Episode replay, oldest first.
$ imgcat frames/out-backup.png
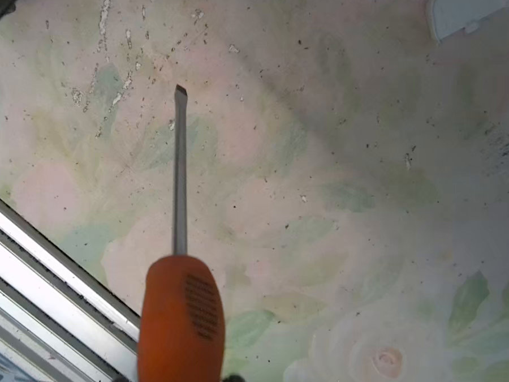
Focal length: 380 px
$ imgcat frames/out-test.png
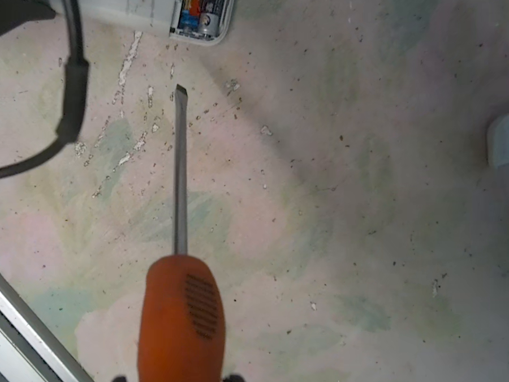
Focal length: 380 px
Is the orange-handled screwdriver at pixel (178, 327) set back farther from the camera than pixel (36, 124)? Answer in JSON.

{"estimate": false}

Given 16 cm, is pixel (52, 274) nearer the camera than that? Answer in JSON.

{"estimate": false}

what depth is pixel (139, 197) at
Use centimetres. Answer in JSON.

{"estimate_cm": 22.4}

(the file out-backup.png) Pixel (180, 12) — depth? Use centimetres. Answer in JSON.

{"estimate_cm": 24.3}

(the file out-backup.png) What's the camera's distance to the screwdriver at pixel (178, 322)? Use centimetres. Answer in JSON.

{"estimate_cm": 8.8}

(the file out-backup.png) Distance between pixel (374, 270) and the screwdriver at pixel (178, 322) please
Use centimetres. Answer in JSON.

{"estimate_cm": 26.7}

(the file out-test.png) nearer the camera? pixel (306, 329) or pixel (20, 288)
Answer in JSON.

{"estimate": "pixel (20, 288)"}

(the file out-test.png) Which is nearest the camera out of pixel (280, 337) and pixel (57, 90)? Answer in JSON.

{"estimate": "pixel (57, 90)"}

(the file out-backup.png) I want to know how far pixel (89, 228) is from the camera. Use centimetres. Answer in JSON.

{"estimate_cm": 26.4}

